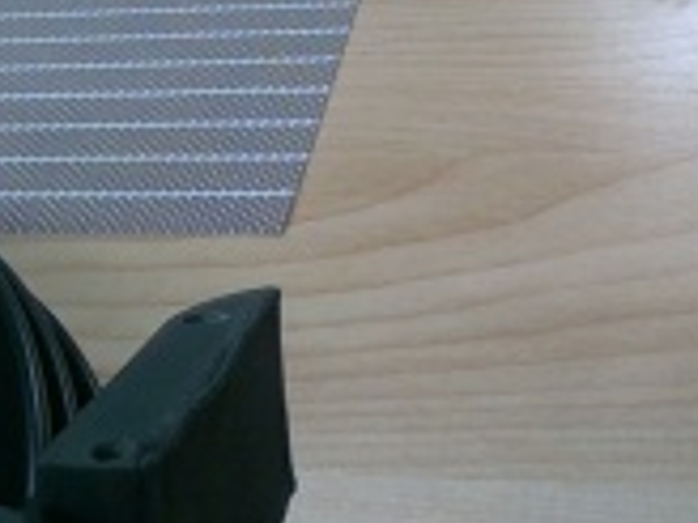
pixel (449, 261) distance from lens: 204 millimetres
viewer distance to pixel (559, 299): 190 millimetres
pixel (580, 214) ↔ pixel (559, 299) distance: 25 millimetres
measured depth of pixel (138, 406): 81 millimetres
